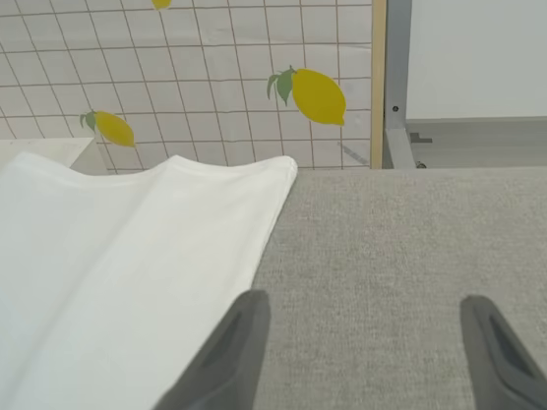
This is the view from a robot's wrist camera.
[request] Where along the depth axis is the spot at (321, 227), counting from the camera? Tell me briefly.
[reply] The camera is 241 mm from the spot at (321, 227).
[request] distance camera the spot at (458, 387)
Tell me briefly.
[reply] Close to 152 mm.
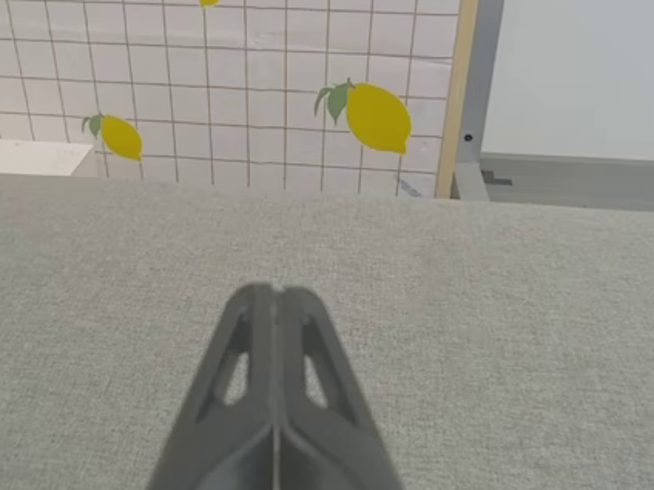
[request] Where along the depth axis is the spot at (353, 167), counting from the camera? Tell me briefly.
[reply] The camera is 983 mm from the spot at (353, 167).
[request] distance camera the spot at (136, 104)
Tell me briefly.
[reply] Close to 958 mm.
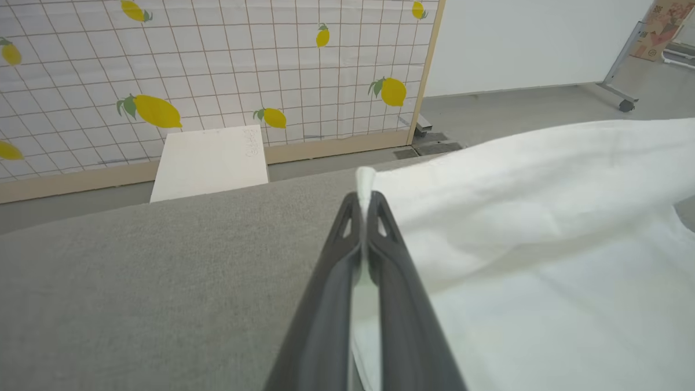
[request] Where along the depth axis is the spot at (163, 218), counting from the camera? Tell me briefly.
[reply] The camera is 262 mm from the spot at (163, 218).
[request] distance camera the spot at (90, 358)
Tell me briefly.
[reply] Close to 174 mm.
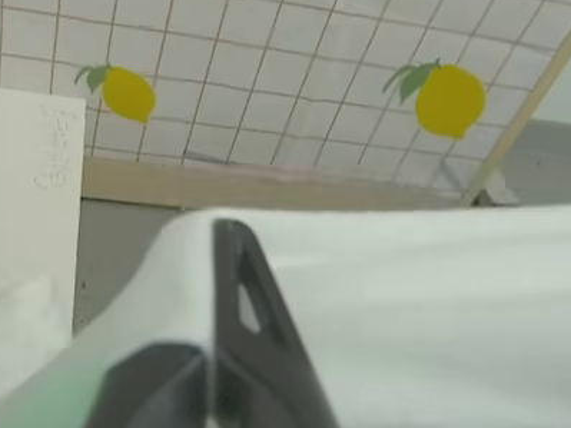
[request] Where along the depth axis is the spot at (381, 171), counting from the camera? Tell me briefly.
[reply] The camera is 829 mm from the spot at (381, 171).
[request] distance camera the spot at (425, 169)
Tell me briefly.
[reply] Close to 838 mm.
